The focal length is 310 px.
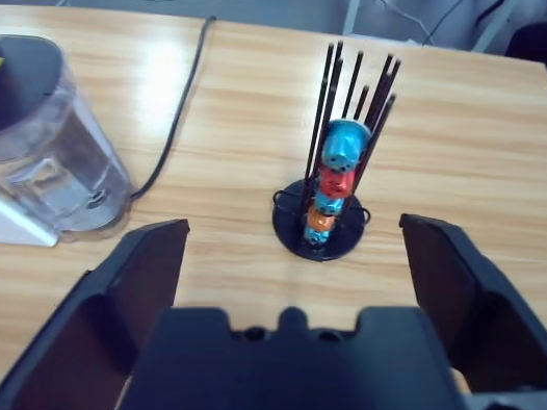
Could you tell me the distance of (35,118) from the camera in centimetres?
22.1

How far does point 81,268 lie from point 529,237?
52.4cm

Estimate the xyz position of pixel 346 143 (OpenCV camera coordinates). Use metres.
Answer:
(0.049, -0.041, 0.207)

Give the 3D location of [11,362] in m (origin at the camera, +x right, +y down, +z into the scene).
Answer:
(-0.244, 0.147, 0.286)

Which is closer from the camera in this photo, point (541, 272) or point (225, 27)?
point (541, 272)

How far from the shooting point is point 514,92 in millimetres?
494

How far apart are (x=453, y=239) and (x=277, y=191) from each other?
29.3 centimetres

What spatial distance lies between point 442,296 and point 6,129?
264 mm

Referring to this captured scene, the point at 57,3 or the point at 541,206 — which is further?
the point at 57,3

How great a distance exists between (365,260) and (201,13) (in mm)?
1980

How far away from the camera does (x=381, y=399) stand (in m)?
0.04

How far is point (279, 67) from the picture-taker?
505mm

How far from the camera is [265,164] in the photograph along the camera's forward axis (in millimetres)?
410

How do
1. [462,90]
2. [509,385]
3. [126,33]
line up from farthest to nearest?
[126,33] → [462,90] → [509,385]

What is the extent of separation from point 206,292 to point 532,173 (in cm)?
46.3

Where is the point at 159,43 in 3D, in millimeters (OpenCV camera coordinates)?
(-176, -250, 521)

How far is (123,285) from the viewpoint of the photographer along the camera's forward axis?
0.08 metres

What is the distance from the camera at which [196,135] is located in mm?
430

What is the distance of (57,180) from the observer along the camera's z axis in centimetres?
26.8

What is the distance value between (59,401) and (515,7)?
9.609 feet

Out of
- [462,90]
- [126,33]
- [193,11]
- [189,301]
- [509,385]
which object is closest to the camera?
[509,385]

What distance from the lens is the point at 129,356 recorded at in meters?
0.09

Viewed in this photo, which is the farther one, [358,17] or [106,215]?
[358,17]
